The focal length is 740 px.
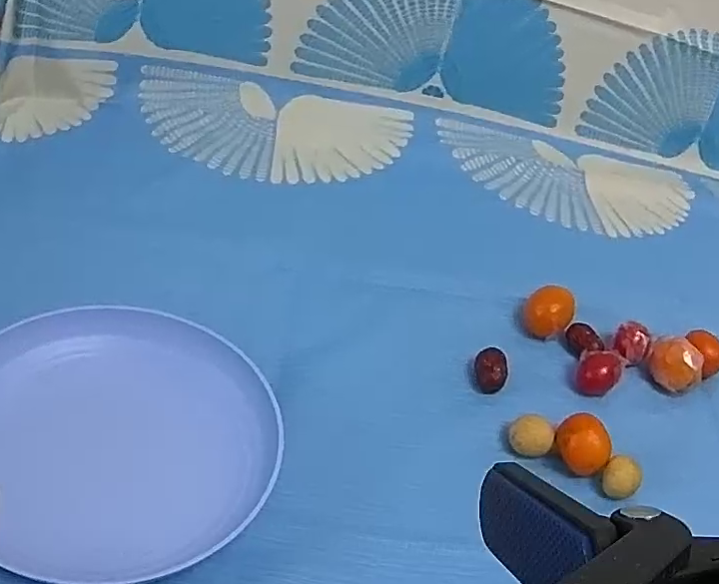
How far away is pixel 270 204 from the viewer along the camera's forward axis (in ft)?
2.029

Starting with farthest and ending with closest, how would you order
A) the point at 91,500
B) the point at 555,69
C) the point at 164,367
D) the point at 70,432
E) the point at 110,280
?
the point at 555,69 → the point at 110,280 → the point at 164,367 → the point at 70,432 → the point at 91,500

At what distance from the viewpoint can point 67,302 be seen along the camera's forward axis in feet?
1.610

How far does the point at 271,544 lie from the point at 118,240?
0.288 m

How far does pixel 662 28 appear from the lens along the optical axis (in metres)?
0.710

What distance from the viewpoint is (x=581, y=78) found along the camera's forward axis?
2.428 feet

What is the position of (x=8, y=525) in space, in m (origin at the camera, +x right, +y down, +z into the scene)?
(-0.179, 0.123, 0.344)

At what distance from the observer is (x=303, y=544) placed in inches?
14.89

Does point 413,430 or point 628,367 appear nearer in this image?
point 413,430

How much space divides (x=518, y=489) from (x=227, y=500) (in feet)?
0.930

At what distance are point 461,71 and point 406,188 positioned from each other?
16.5 centimetres

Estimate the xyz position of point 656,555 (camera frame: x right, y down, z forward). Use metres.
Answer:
(0.038, 0.032, 0.083)

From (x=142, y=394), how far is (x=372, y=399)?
0.144 meters

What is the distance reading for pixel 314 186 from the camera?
64.8 centimetres

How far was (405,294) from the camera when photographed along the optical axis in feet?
1.824

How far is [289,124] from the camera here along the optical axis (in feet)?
2.338

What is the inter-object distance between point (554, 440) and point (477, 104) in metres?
0.420

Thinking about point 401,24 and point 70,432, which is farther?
point 401,24

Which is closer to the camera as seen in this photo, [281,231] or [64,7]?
[281,231]

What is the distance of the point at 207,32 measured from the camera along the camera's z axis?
71.3 cm

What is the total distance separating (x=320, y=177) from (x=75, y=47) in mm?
298

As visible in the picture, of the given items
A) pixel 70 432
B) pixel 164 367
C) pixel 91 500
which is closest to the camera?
pixel 91 500

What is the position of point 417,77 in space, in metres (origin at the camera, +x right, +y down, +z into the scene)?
(0.063, -0.218, 0.743)
